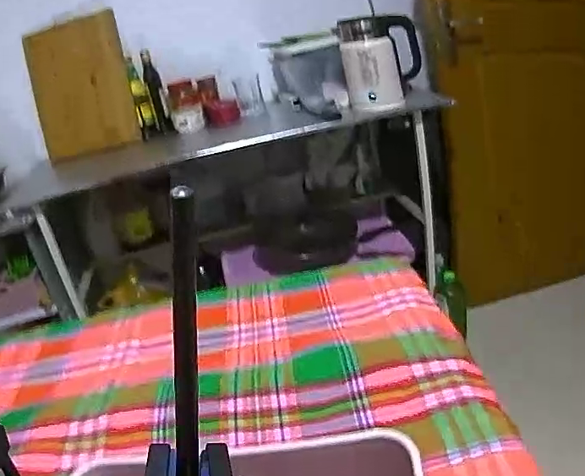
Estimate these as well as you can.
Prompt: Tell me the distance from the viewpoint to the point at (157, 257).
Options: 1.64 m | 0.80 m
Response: 1.64 m

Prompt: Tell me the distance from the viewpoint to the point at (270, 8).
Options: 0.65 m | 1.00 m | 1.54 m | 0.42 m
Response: 1.54 m

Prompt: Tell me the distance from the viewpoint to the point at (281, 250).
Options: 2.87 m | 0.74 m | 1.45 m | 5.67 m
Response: 1.45 m

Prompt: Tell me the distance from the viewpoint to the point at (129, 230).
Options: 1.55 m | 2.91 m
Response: 1.55 m

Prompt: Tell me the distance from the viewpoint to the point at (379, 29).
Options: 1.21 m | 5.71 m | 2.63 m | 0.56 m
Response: 1.21 m

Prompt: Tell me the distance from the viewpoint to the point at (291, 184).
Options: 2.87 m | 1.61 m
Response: 1.61 m

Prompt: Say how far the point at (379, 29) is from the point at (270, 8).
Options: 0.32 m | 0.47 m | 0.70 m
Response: 0.47 m

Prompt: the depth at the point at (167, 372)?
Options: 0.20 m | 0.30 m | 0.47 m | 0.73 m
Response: 0.47 m

